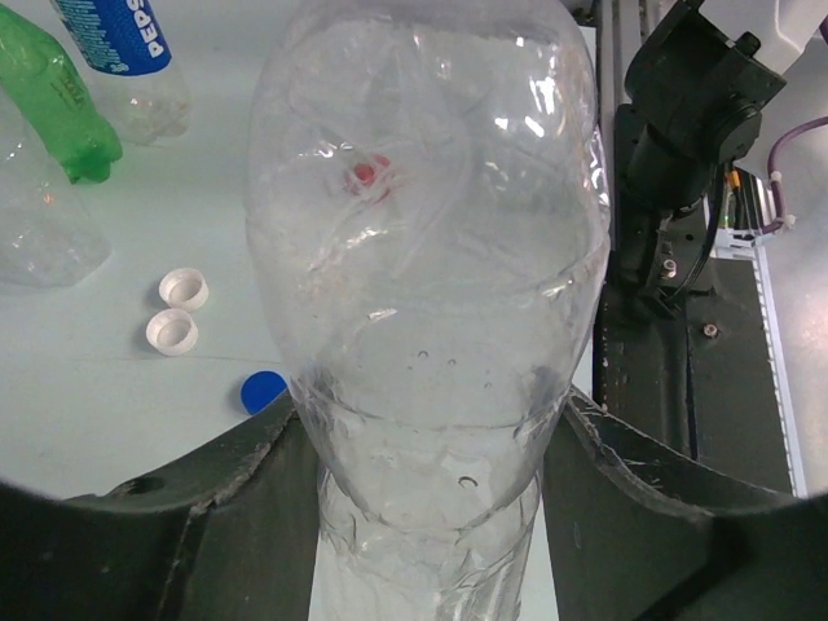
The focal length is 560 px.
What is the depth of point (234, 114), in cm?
50.5
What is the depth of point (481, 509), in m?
0.101
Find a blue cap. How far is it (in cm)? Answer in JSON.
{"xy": [255, 391], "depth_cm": 36.0}
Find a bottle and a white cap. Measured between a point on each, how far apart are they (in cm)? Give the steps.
Bottle: pixel (140, 89), depth ≈ 44.2 cm
White cap: pixel (171, 329), depth ≈ 38.9 cm
Difference across the image ≈ 19.7 cm
Depth difference = 44.2 - 38.9 = 5.3 cm
Distance = √(difference across the image² + depth difference²) = √(19.7² + 5.3²) = 20.4 cm
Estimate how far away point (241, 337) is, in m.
0.391
